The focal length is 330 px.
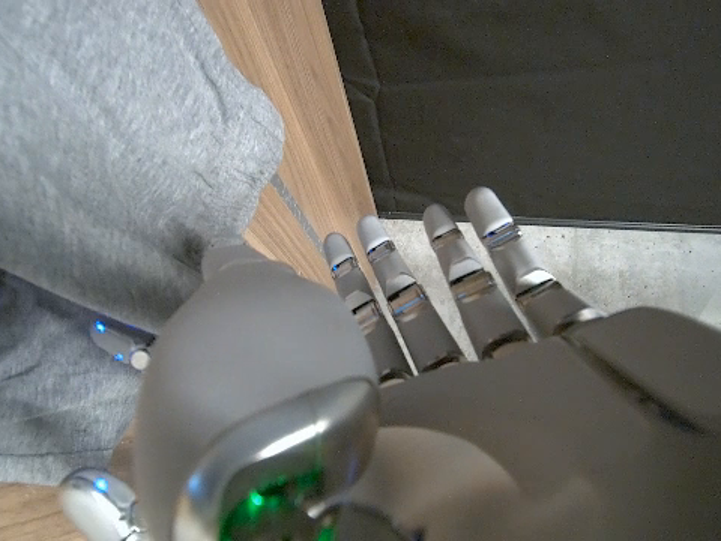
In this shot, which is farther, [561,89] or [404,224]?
[404,224]

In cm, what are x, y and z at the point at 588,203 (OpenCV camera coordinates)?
(47.4, -12.6, 71.3)

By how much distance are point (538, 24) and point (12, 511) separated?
0.625m

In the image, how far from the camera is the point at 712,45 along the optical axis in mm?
418

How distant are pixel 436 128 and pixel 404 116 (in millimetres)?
60

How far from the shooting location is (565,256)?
880 mm

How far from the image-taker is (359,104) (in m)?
0.598

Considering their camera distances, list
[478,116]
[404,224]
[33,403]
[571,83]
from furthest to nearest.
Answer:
[404,224] > [478,116] > [571,83] > [33,403]

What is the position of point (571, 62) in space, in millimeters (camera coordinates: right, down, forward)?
(280, -253, 462)

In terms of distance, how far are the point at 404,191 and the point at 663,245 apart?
649 millimetres

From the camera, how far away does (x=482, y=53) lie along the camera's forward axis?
47.4cm

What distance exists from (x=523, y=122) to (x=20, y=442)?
2.181 feet

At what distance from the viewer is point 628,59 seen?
17.56 inches

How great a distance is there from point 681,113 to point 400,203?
0.498m

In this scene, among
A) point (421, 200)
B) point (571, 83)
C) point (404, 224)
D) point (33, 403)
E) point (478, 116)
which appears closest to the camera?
point (33, 403)

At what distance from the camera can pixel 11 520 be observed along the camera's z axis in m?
0.168

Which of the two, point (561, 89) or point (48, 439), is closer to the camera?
point (48, 439)

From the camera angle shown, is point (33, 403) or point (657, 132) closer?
point (33, 403)

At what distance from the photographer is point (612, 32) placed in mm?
424

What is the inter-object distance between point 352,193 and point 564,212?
1.558ft

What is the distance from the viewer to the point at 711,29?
40.3 cm

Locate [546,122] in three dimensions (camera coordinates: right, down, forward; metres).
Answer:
(0.297, -0.216, 0.552)

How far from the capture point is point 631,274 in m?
0.841
